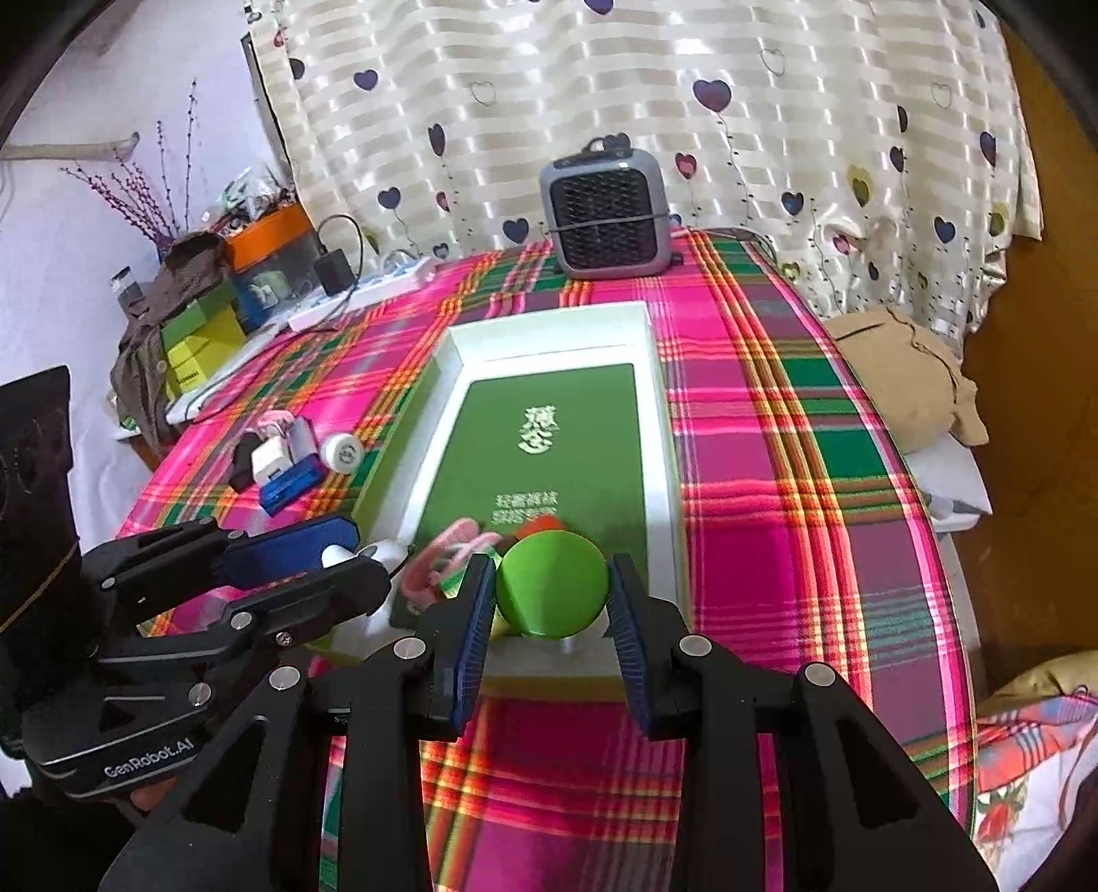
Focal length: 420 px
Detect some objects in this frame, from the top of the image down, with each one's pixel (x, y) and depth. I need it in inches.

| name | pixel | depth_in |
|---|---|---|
| gray portable heater | [607, 210] | 13.4 |
| orange lidded container | [271, 261] | 26.4 |
| black power adapter | [333, 270] | 20.9 |
| white power strip | [318, 307] | 21.7 |
| yellow box | [193, 360] | 21.9 |
| white tape roll | [342, 453] | 10.1 |
| blue small box | [306, 474] | 10.3 |
| white cardboard box | [392, 501] | 8.5 |
| pink hair tie | [462, 555] | 6.9 |
| pink hair tie | [416, 584] | 6.8 |

